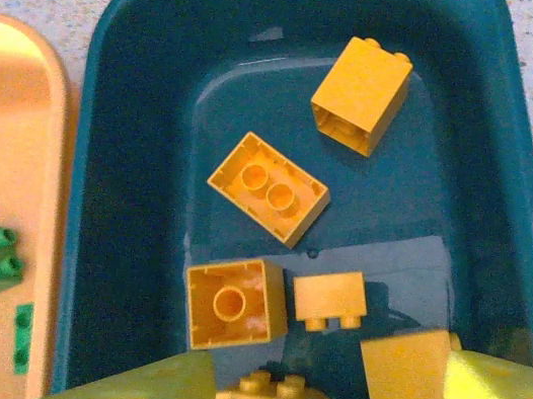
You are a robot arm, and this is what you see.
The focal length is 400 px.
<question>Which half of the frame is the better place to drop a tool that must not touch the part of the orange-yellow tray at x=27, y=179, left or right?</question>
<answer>Right</answer>
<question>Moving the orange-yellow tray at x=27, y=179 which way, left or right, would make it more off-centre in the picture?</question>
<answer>Left</answer>
